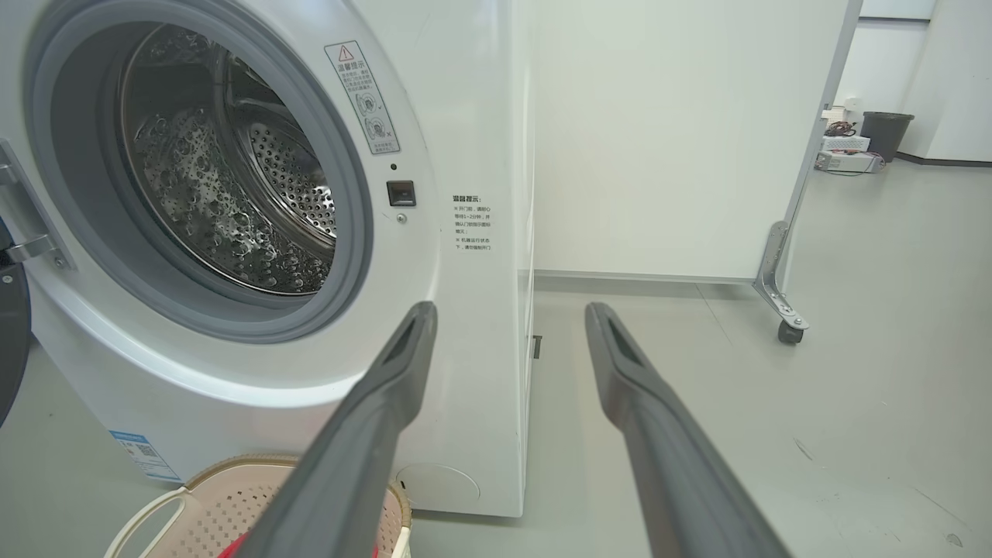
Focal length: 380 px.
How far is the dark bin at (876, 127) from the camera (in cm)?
249.2
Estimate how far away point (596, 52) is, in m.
0.76
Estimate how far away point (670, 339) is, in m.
0.90
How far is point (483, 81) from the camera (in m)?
0.26
